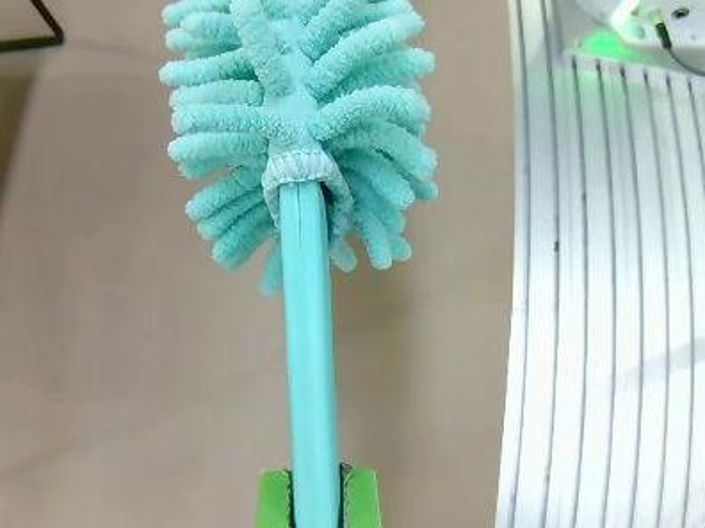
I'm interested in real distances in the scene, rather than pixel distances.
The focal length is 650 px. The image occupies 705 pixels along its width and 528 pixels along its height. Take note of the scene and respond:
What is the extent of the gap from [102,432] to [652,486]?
19.26 inches

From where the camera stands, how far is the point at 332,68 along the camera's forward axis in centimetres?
13.5

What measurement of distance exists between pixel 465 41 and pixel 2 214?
413mm

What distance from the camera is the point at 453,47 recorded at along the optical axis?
52.3cm

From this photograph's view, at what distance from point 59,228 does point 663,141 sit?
2.012ft

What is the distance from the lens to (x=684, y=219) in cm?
62.8

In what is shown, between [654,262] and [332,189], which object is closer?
[332,189]

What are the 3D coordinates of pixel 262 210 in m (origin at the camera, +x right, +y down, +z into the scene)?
(-0.021, -0.013, 0.154)

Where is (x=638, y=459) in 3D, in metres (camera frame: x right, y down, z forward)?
(0.274, 0.177, 0.553)

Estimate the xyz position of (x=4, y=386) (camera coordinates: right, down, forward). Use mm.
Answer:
(-264, 91, 436)

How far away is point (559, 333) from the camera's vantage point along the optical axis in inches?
23.26

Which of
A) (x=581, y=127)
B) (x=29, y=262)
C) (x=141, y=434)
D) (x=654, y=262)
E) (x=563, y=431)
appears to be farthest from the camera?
(x=581, y=127)

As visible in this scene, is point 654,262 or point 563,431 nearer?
point 563,431

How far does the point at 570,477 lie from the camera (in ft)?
1.803

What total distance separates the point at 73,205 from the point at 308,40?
40.2cm

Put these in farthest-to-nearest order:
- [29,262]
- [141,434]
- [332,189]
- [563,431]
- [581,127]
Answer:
[581,127] > [563,431] > [29,262] > [141,434] > [332,189]

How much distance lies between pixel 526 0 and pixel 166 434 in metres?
0.625

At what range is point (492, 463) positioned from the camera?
42.3 cm

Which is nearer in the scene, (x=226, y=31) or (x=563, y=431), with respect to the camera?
(x=226, y=31)

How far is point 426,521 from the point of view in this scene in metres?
0.410

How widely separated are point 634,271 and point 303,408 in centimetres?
56.7

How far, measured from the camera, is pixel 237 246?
15.7 centimetres

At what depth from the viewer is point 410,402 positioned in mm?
435
